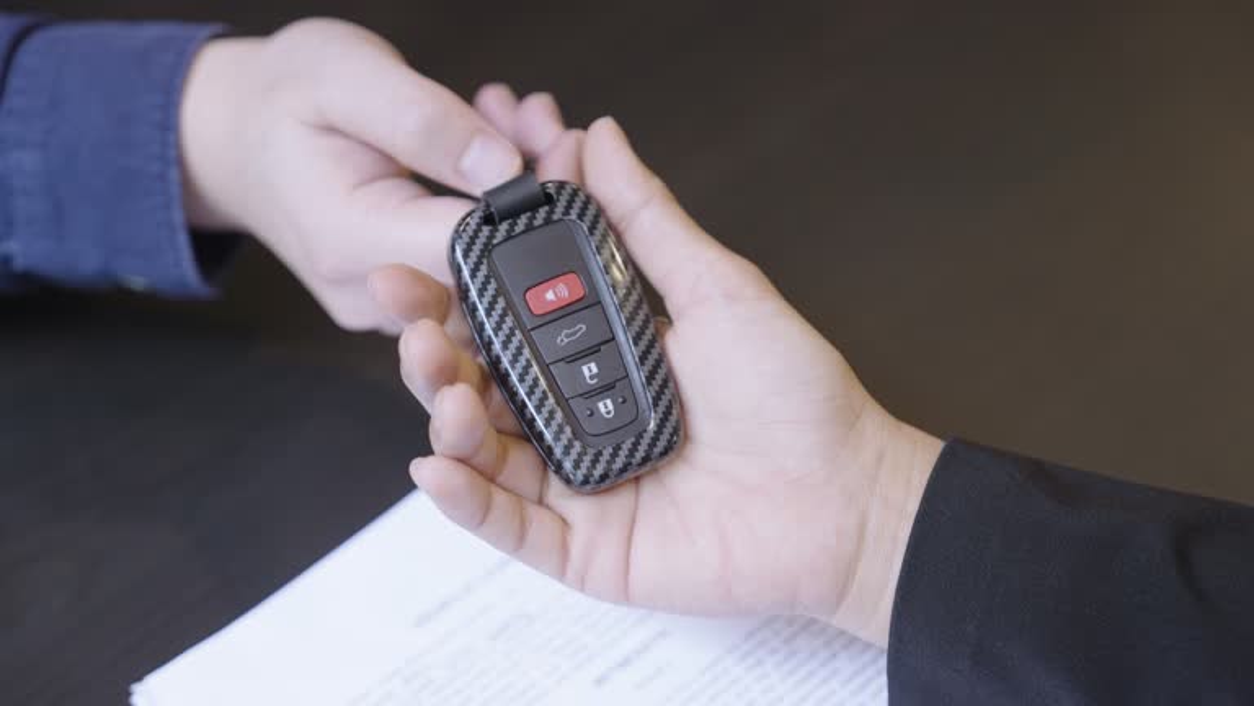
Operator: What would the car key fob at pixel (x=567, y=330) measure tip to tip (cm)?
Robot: 8.4 cm
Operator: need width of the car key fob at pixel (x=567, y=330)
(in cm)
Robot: 4.5 cm
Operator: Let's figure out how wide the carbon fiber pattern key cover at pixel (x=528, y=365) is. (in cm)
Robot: 4.4 cm
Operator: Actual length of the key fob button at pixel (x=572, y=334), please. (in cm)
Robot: 2.0 cm
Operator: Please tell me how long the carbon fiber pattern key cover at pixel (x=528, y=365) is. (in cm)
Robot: 8.1 cm
